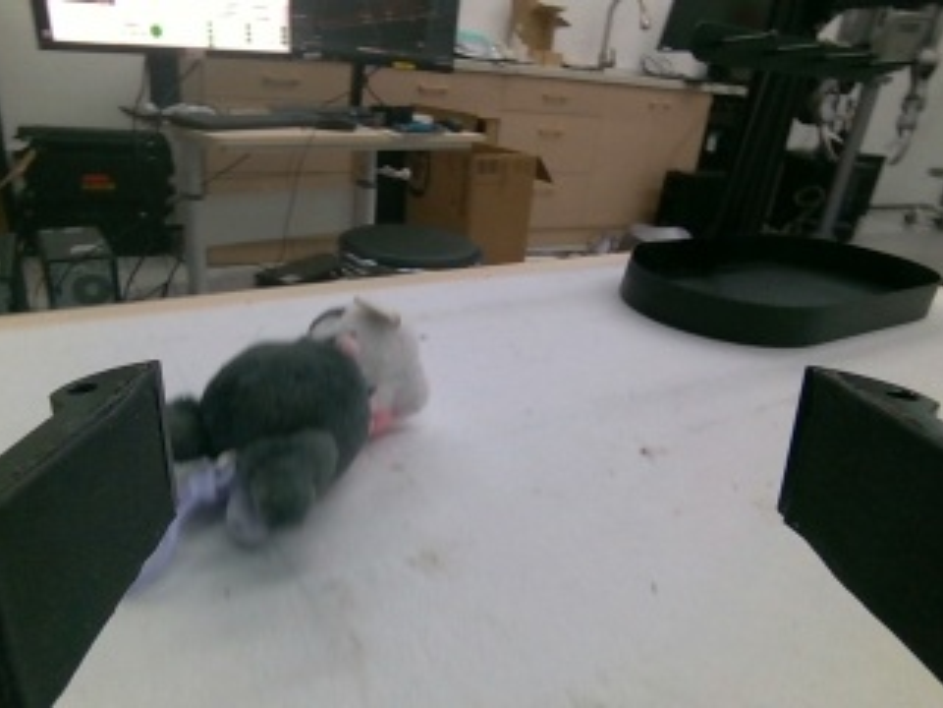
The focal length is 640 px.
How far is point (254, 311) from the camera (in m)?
0.422
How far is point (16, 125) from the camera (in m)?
2.520
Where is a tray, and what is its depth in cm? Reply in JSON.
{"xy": [797, 287], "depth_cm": 56.0}
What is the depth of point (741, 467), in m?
0.288
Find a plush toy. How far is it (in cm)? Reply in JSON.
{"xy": [310, 393], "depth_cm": 22.4}
